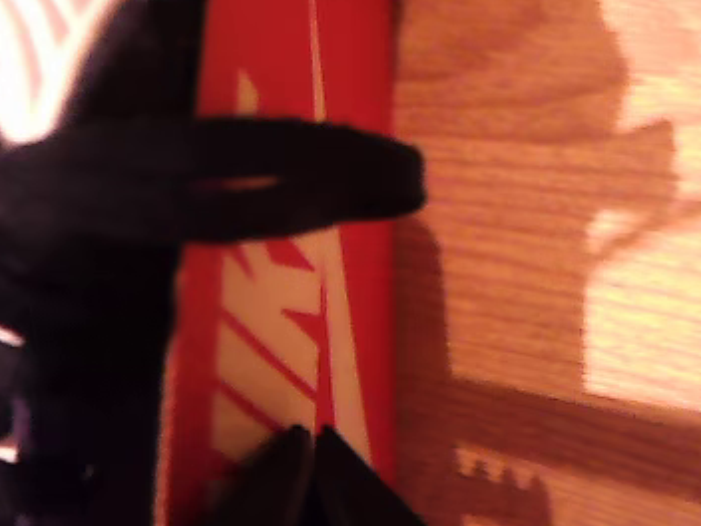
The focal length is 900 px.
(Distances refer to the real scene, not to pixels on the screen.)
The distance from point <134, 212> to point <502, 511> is four inches.
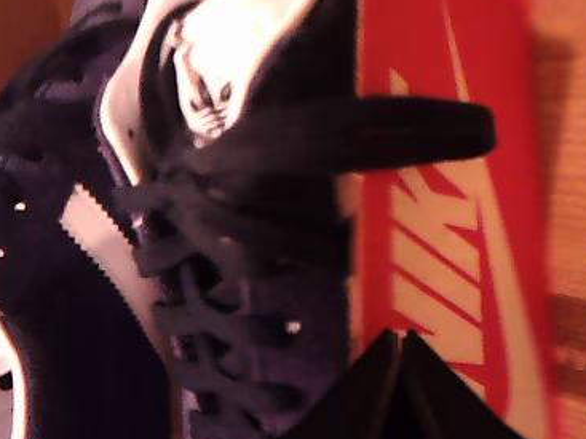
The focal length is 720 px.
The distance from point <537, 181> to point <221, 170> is four inches.
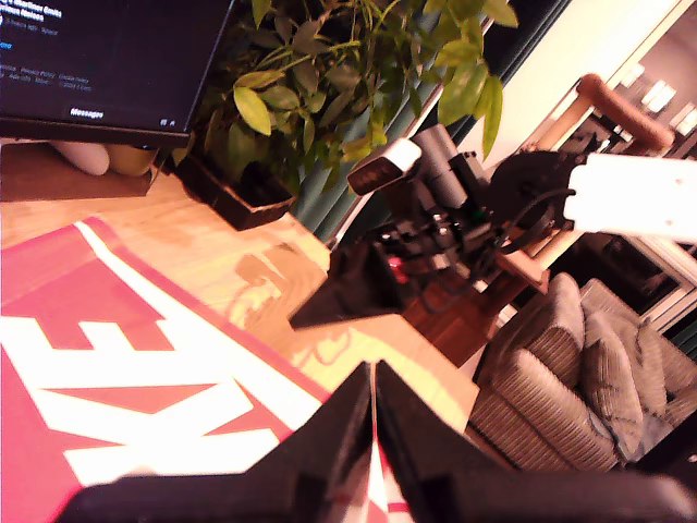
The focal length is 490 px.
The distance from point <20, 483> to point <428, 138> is fifteen inches.
